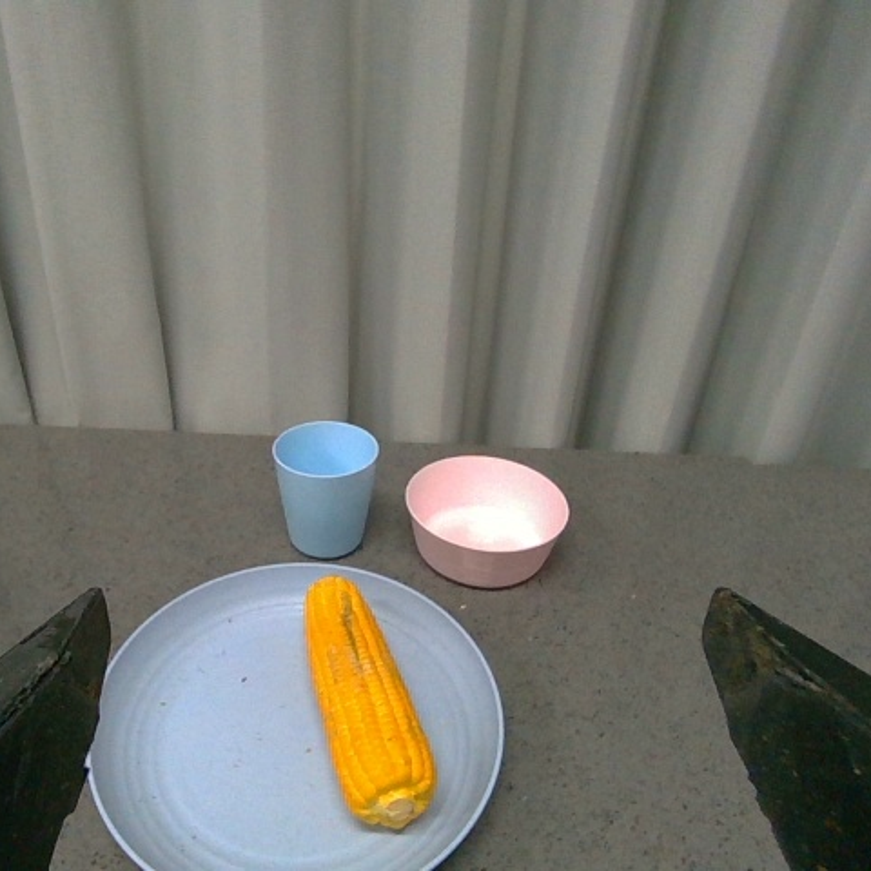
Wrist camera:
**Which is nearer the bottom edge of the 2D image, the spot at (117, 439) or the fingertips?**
The fingertips.

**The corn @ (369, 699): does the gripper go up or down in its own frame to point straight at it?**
down

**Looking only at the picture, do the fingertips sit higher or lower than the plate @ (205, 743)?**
Higher.

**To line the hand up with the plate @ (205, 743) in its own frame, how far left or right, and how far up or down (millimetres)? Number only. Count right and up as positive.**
-80, -280

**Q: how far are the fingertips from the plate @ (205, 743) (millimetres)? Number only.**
348

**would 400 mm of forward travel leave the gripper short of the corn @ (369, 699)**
No.

